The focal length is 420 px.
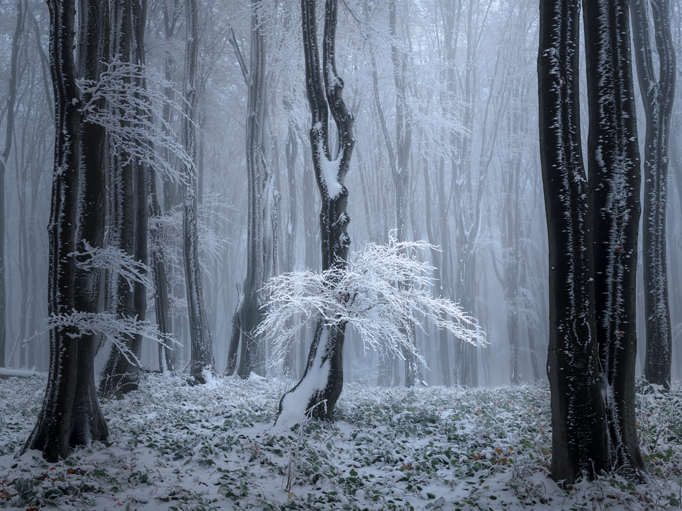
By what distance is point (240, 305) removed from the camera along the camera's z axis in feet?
42.2

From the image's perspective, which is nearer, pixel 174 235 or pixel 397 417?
pixel 397 417

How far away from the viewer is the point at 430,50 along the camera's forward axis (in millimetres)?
20523

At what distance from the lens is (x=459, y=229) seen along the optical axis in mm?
17622

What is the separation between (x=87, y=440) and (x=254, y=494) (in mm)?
2396

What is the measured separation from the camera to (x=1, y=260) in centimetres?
1634

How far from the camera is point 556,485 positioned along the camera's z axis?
13.5 feet

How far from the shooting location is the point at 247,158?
1379 cm

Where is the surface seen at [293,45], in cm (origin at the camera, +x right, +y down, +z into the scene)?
(-124, -549, 1091)

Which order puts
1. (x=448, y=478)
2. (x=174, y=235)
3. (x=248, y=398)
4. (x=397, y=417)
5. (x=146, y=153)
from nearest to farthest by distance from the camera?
1. (x=448, y=478)
2. (x=146, y=153)
3. (x=397, y=417)
4. (x=248, y=398)
5. (x=174, y=235)

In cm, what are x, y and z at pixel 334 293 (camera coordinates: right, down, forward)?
(-11, 62, 686)

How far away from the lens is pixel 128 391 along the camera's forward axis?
8.84 meters

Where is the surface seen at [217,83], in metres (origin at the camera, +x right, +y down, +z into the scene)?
(-6.33, -8.80, 21.38)

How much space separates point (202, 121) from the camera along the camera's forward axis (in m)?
20.0

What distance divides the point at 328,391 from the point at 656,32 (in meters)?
10.6

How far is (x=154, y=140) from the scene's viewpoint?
18.9 feet

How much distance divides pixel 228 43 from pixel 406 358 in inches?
638

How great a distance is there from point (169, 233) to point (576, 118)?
1246 cm

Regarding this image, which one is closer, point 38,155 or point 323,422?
point 323,422

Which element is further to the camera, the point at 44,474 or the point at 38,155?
the point at 38,155

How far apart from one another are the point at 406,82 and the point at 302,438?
13972 mm

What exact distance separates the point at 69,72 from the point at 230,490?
518cm

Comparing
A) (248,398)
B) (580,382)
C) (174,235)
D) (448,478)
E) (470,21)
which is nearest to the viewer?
(580,382)
